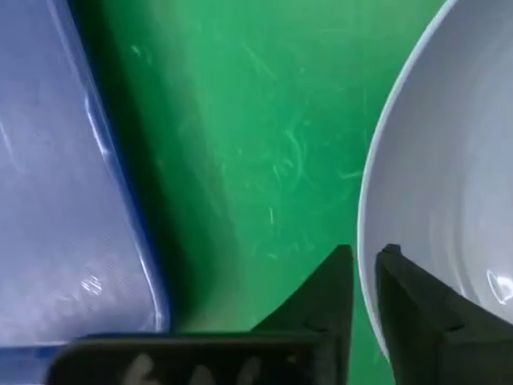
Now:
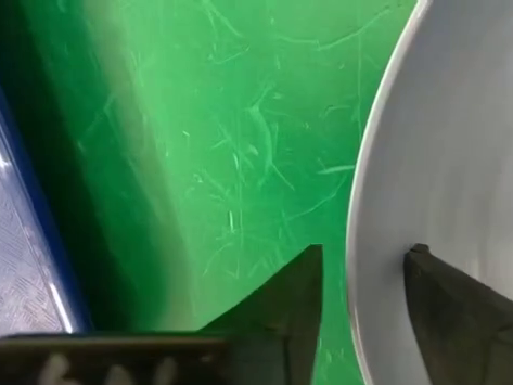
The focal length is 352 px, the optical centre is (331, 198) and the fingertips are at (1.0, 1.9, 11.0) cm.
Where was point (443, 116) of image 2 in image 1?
[426, 139]
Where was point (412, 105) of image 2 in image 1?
[403, 133]
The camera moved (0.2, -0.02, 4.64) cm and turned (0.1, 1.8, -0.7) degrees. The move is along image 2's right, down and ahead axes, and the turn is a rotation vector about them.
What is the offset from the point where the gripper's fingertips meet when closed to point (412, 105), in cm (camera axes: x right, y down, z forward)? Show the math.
Match in image 1: (403, 133)
Lens distortion: small
With the camera's turn undone = (403, 133) rotated by (-0.1, -1.8, 0.7) degrees = (392, 135)
Parallax in y = 135 - 105 = 30 px
Pixels from centre = 135 - 198 = -63 px
Depth = (focal length * move down - pixels from centre * move ahead) / parallax = (352 * (-0.02) - (-63) * 4.64) / 30 = (-7.04 - (-292.32)) / 30 = 285.28 / 30 = 9.5 cm
Right of the camera = (x - centre x) * depth / focal length = (412 - 331) * 9.5 / 352 = 2.2 cm
Down from the camera = (y - centre y) * depth / focal length = (105 - 198) * 9.5 / 352 = -2.5 cm
Offset = (right, down, depth) - fingertips = (2.2, -2.5, 9.5) - (1.0, 1.9, 11.0) = (1.2, -4.4, -1.5) cm
Between the fingers? no
